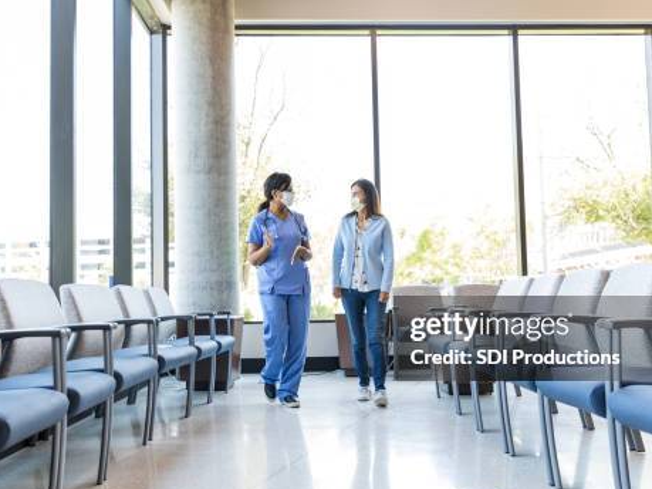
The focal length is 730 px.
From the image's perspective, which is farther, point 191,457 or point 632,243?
point 632,243

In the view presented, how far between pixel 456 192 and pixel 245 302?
88.7 inches

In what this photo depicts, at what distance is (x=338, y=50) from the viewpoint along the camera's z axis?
23.0 ft

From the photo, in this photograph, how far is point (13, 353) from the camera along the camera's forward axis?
2816mm

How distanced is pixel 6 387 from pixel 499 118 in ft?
18.5

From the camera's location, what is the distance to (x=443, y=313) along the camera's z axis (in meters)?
4.48

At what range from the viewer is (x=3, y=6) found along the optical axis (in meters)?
3.80

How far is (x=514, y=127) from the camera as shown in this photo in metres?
6.95

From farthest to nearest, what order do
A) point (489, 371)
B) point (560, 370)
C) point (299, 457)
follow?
point (489, 371), point (299, 457), point (560, 370)

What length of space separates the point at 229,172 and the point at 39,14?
6.62 ft

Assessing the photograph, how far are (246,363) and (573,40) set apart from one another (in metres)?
4.45

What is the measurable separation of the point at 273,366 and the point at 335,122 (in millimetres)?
3085

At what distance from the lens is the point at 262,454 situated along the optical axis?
3201 mm

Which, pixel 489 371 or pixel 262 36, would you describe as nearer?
pixel 489 371

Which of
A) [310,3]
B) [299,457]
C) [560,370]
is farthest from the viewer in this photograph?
[310,3]

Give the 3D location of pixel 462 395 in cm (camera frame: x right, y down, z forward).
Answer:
(93, 103, 497)

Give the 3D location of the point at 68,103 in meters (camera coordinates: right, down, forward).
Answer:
(-1.54, -0.85, 4.33)

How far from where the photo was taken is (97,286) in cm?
388

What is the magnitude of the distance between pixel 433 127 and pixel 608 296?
4.42 meters

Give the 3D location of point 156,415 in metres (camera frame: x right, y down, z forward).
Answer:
(-1.00, 1.02, 4.31)

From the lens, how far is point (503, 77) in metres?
7.12

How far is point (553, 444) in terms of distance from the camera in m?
2.65

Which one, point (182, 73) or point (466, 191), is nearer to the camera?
point (182, 73)
